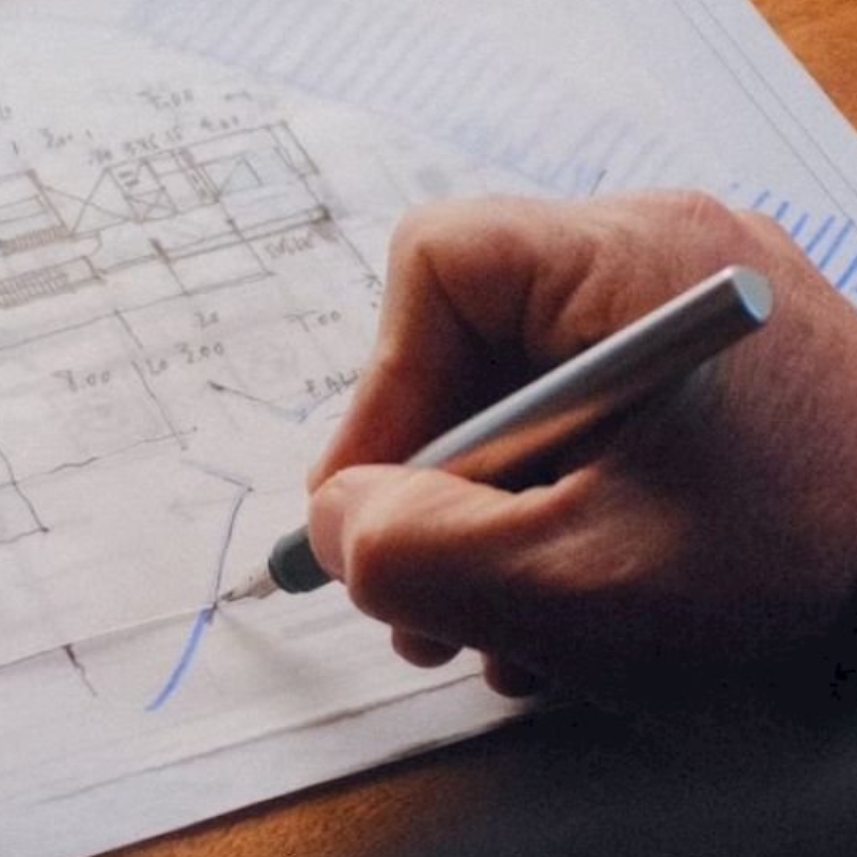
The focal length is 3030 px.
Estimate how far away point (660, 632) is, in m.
0.571
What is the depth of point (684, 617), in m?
0.571
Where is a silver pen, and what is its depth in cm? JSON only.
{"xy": [563, 403], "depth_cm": 56.7}
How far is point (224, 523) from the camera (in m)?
0.643
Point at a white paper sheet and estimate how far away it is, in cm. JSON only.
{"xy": [175, 19], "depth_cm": 73.5}
